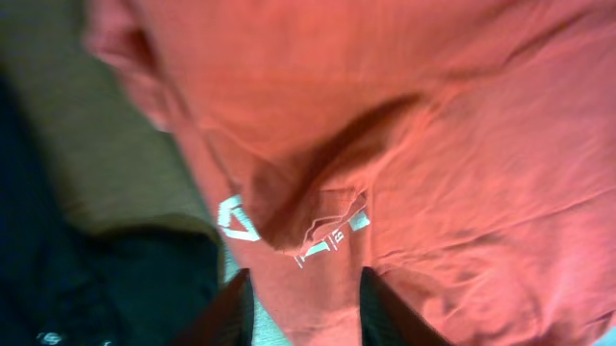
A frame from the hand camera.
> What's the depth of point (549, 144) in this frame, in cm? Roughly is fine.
approx. 21 centimetres
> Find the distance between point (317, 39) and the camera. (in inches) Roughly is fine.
approx. 8 inches
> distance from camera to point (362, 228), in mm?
approx. 239 millimetres
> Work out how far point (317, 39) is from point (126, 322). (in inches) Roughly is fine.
approx. 10 inches
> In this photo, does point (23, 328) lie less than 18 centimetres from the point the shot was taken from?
no
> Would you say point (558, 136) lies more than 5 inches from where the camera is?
yes
